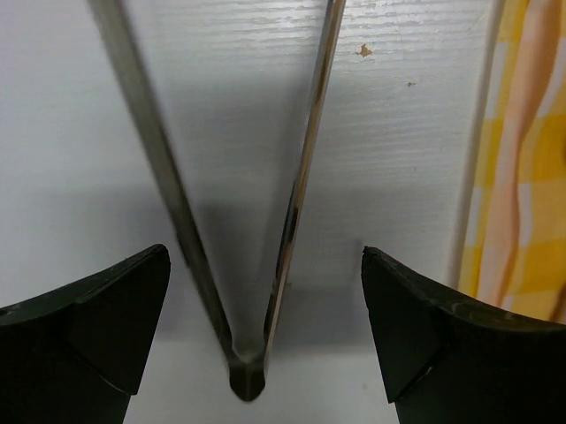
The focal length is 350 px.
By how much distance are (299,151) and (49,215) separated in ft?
0.387

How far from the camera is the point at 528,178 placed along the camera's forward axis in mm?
137

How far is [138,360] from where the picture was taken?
4.66 inches

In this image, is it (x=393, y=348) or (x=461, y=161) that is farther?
(x=461, y=161)

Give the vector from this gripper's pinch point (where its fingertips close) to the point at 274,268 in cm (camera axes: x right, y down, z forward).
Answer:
(0.5, 0.8, 1.4)

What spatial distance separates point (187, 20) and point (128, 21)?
0.072 ft

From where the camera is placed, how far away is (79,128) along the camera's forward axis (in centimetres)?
14.2

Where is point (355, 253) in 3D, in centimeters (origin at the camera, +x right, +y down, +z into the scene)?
(3.6, 1.8, 15.9)

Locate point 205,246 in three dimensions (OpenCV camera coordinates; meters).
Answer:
(-0.033, 0.014, 0.161)

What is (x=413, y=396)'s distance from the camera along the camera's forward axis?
9.1 centimetres

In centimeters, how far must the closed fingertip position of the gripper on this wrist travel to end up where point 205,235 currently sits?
2.9

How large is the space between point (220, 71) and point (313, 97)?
37 millimetres

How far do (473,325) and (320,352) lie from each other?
13.0 cm

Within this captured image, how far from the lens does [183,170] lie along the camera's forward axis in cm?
14.7

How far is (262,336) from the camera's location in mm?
180

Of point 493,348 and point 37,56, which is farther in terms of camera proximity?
point 37,56

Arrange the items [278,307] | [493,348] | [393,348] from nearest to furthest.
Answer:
1. [493,348]
2. [393,348]
3. [278,307]

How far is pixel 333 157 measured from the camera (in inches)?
5.61

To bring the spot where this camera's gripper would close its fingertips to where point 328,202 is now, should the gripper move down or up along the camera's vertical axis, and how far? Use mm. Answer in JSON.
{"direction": "up", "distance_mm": 22}

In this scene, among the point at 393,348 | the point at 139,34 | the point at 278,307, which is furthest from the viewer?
the point at 278,307

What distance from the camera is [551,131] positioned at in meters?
0.129

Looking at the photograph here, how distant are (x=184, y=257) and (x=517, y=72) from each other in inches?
6.08

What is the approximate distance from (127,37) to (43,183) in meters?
0.074

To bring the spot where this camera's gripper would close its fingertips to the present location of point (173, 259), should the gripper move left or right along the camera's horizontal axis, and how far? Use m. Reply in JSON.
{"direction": "left", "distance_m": 0.043}

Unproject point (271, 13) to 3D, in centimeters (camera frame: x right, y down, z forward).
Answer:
(-0.2, -7.3, 12.4)

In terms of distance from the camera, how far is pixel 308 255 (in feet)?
0.526
